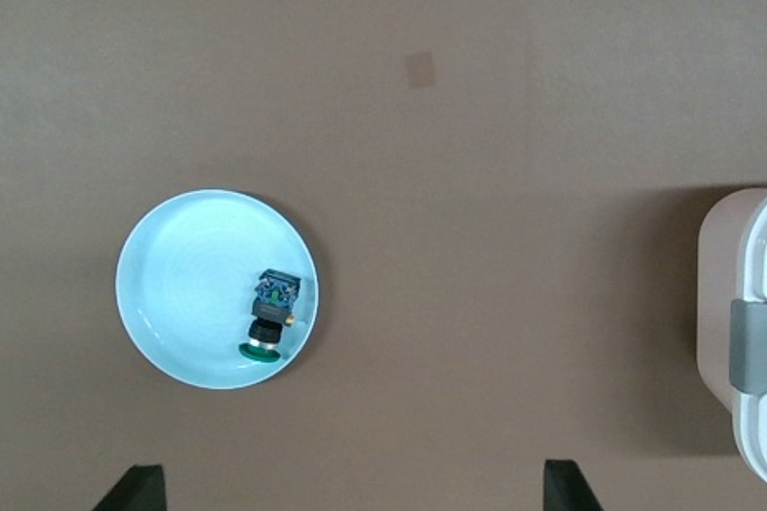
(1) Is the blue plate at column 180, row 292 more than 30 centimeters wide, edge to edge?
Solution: no
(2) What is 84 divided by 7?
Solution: It's 12.
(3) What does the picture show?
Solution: A light blue plate holding a small device with a circuit board and a green end sits on a brown surface, with part of a pale container at the right and two dark gripper tips at the bottom edge.
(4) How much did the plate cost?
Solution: I can't tell the plate's price from the photo.
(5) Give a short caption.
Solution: Small electronic device on a plate
